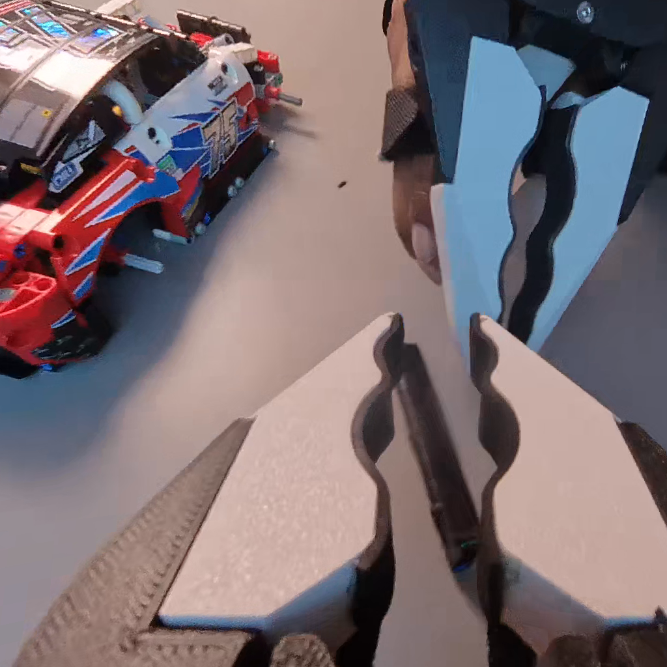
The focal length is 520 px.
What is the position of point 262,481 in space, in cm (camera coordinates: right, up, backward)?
(-1.0, -2.4, -8.5)

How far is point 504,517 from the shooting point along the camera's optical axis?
7.1 centimetres

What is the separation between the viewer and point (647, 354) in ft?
0.750

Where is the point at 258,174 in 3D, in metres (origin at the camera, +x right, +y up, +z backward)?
(-0.035, 0.086, -0.313)

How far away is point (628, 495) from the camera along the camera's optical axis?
2.79 inches

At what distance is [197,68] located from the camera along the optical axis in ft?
0.931

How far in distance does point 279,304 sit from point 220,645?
196 mm

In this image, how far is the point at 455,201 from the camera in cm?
15.7

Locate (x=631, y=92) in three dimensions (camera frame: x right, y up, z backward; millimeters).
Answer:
(97, 77, -158)

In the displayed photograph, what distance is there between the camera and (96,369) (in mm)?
230

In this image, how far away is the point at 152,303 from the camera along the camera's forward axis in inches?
9.93

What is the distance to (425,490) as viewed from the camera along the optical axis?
0.629ft

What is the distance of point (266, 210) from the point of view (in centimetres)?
29.4
